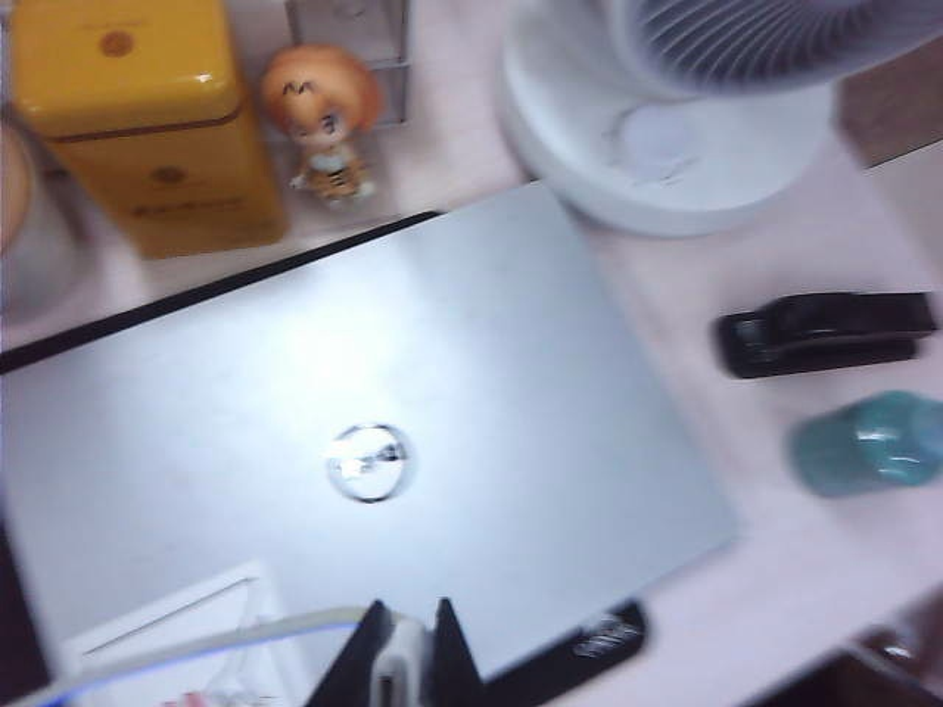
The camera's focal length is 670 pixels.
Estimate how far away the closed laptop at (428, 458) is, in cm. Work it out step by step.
True size ≈ 32.6 cm
Opposite edges: (32, 599), (657, 377)
Size in pixels = √((657 - 32)² + (599 - 377)²) = 663 px
Distance = focal length × true size / size in pixels = 670 × 32.6 / 663 = 32.9 cm
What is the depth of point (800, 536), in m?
0.374
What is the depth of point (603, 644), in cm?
33.9
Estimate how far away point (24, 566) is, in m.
0.311
